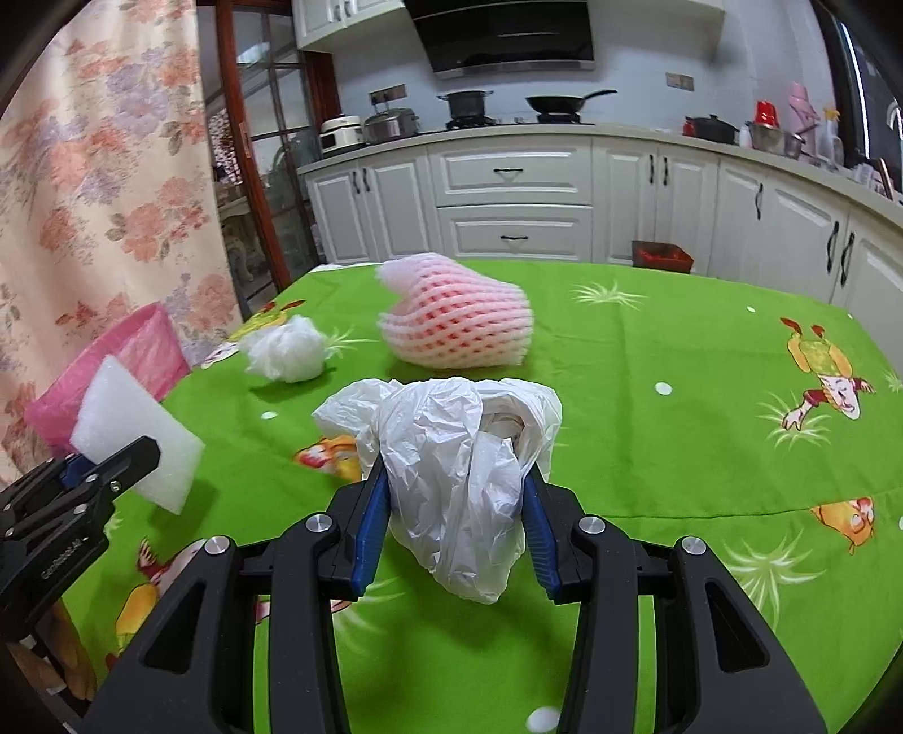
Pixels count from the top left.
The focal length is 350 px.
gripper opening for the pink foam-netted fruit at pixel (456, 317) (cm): 7.0
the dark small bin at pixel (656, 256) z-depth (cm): 122.7
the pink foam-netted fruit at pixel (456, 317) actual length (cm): 10.0
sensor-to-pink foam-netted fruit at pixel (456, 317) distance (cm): 20.5
